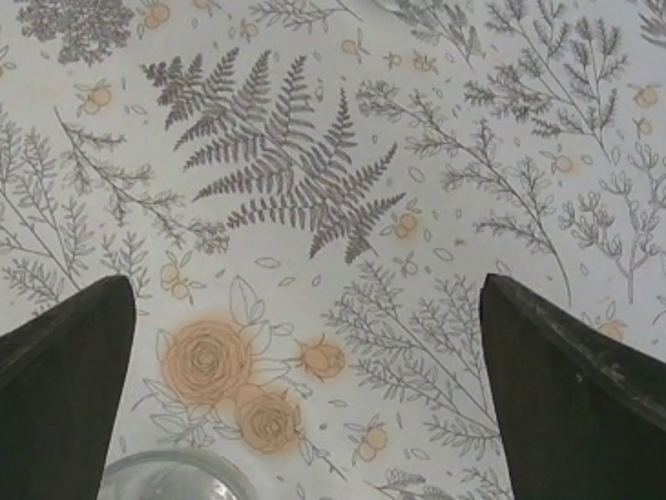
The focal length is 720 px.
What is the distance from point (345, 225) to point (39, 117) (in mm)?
172

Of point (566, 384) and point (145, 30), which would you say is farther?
point (145, 30)

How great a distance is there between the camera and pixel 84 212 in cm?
36.2

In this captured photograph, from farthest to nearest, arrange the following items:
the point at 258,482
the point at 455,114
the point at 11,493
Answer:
1. the point at 455,114
2. the point at 258,482
3. the point at 11,493

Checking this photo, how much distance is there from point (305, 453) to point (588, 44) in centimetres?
27.6

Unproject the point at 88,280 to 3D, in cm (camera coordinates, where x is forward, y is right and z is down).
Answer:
(35.5, -12.2, 1.5)

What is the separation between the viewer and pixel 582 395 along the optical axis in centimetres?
9.7

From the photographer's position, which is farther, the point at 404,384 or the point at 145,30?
the point at 145,30

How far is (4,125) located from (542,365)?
1.115ft

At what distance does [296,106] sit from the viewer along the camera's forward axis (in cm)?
38.6

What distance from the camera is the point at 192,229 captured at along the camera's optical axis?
0.36 m

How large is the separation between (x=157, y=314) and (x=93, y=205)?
0.07 meters

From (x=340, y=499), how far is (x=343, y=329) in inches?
3.09

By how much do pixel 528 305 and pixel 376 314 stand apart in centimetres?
23.9

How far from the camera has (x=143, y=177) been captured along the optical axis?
1.212ft

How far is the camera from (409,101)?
1.287 ft

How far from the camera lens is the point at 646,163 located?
0.40 meters

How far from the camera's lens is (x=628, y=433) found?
0.08 meters

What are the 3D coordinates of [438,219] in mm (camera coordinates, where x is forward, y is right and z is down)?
(377, 55, -16)

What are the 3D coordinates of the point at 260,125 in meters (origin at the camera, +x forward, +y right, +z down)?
(0.382, -0.039, -0.067)

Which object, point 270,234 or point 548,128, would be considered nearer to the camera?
point 270,234

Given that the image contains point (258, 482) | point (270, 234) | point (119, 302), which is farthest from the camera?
point (270, 234)

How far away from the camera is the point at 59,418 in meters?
0.11
